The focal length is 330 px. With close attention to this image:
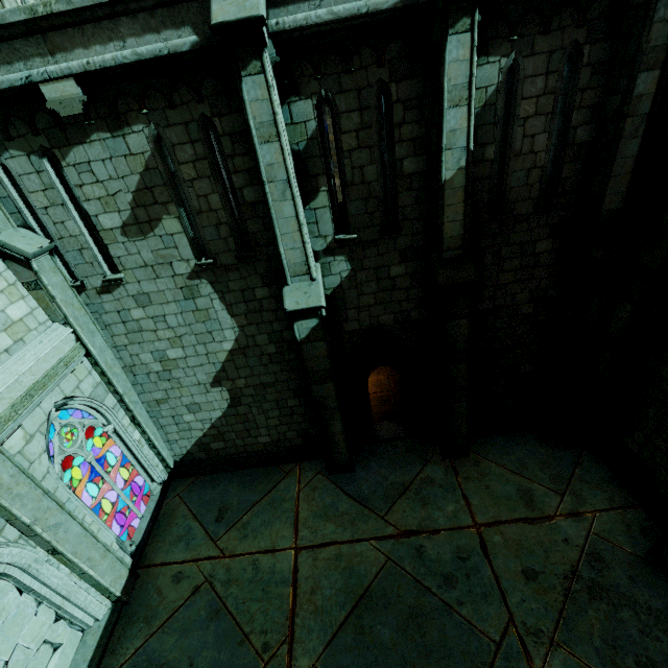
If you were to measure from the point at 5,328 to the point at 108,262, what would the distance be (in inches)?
85.4

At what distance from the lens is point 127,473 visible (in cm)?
919

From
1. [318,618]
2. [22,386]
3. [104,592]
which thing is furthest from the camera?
[104,592]

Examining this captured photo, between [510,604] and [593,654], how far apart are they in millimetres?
1294

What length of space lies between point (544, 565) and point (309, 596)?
4.95 meters

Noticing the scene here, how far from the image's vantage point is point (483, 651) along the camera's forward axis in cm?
600

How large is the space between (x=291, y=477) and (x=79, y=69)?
32.0 ft

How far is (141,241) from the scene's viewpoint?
22.9 feet

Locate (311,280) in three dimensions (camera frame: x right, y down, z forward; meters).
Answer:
(-0.48, -1.14, 7.08)

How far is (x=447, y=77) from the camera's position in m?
5.33

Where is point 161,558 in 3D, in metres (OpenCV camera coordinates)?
(-4.27, 5.57, 8.27)

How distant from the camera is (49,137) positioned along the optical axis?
233 inches

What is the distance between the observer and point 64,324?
7.29 m

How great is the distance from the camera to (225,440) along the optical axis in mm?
9844

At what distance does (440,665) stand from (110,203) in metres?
10.6

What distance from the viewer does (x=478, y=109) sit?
597cm

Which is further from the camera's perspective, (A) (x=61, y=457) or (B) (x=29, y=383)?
(A) (x=61, y=457)

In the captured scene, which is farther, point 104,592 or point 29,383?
point 104,592

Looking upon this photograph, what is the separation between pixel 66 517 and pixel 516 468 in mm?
10178

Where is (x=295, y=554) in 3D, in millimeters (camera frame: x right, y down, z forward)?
(-896, 5192, 7855)

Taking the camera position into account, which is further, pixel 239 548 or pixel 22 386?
pixel 239 548

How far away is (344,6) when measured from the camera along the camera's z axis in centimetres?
499

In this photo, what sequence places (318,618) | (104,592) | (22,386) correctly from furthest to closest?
1. (104,592)
2. (318,618)
3. (22,386)
